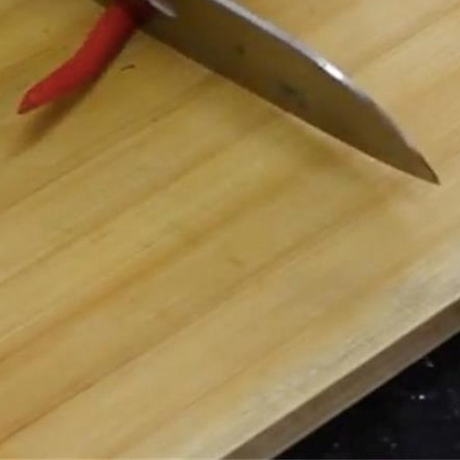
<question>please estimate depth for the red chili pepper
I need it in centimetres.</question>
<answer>The depth is 71 cm.</answer>
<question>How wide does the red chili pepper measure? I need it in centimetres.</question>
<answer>Roughly 1 cm.</answer>
